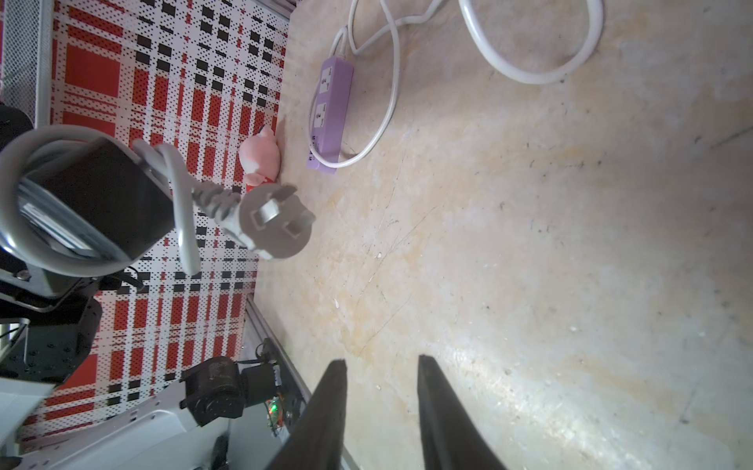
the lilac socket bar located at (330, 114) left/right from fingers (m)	0.078 left
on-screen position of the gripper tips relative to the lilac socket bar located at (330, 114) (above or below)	below
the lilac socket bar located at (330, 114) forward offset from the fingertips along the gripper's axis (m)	0.371
